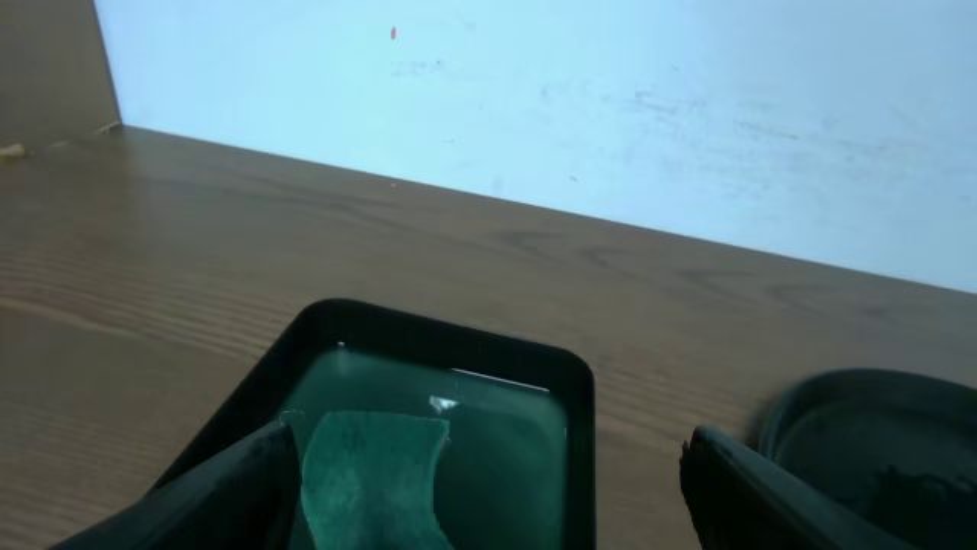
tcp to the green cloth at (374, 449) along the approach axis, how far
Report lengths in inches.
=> 4.3 inches
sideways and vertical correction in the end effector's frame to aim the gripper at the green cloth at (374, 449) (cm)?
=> left 5.7 centimetres; down 11.1 centimetres
